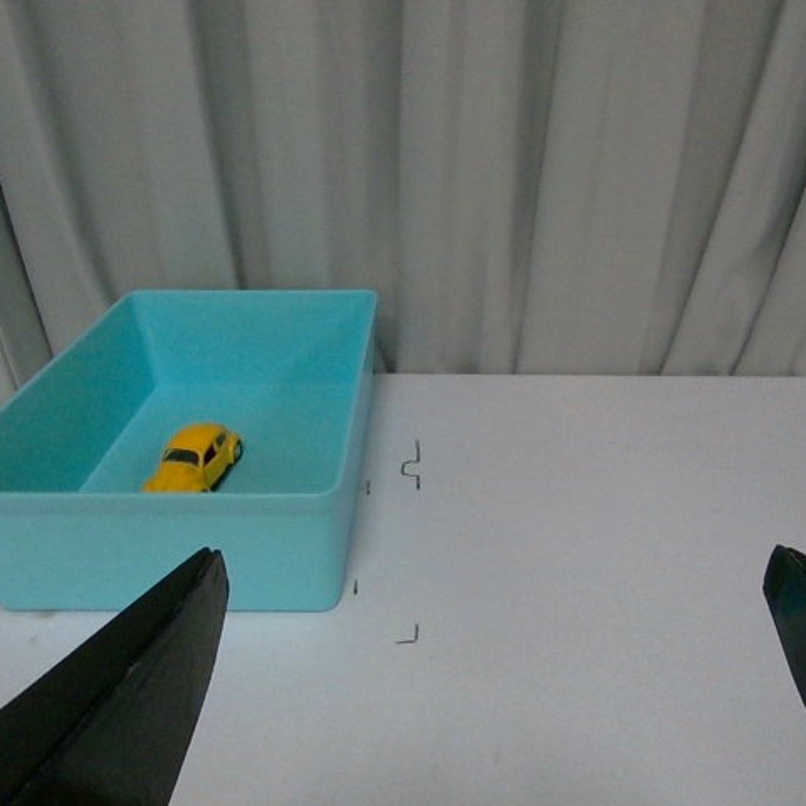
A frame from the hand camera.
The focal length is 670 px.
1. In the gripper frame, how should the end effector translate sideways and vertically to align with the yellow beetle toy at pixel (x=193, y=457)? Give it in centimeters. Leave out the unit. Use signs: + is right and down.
-17.8, 20.4
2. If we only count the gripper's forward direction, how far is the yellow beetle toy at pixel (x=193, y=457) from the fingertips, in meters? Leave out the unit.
0.331
